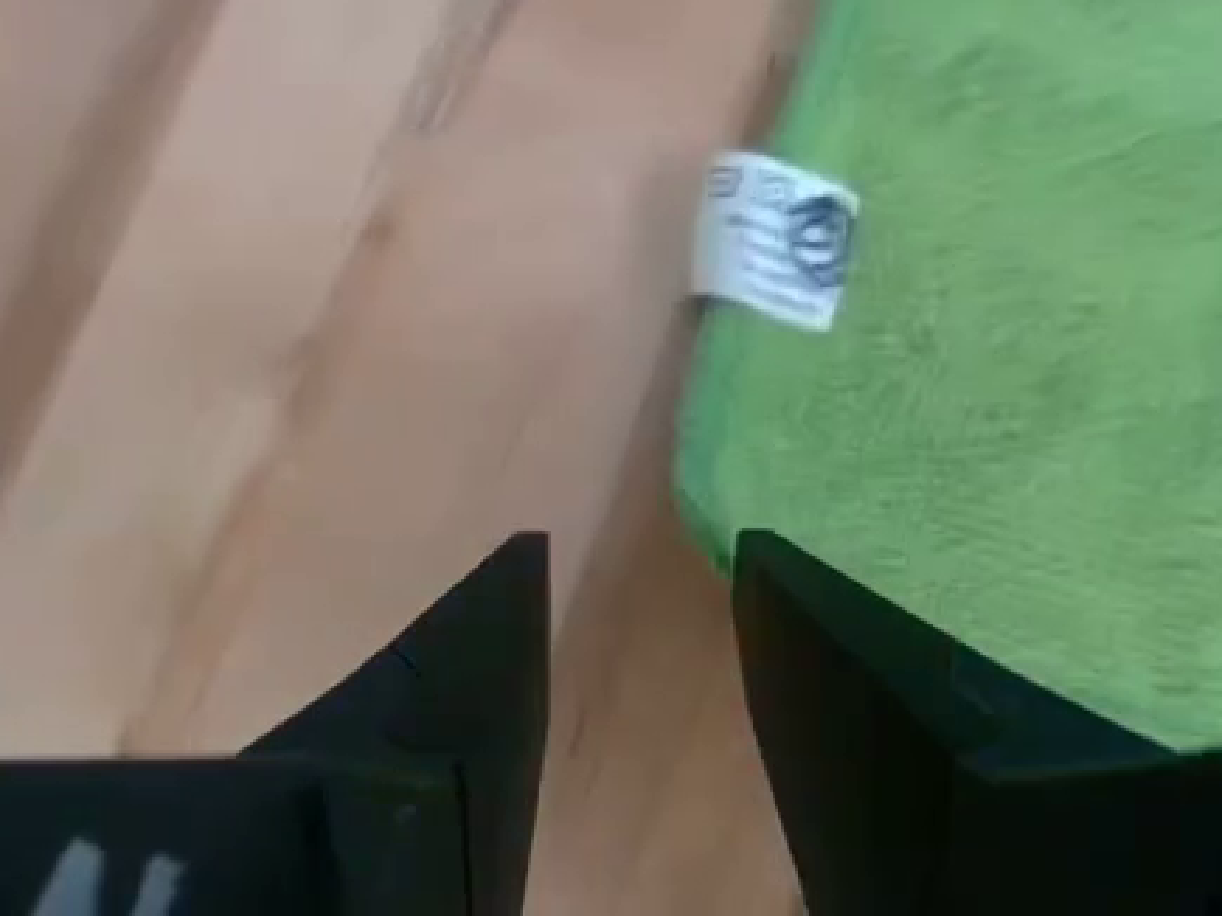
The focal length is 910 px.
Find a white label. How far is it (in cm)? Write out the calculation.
Location: (779, 237)
Opposite edges: (697, 219), (847, 257)
Apparent size = sqrt((847 - 697)^2 + (257 - 219)^2) = 155 px
Actual size ≈ 2.1 cm
Depth = focal length * actual size / apparent size = 910 * 2.1 / 155 = 12.3 cm
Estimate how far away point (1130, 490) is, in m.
0.11
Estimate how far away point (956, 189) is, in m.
0.12
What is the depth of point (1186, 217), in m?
0.12
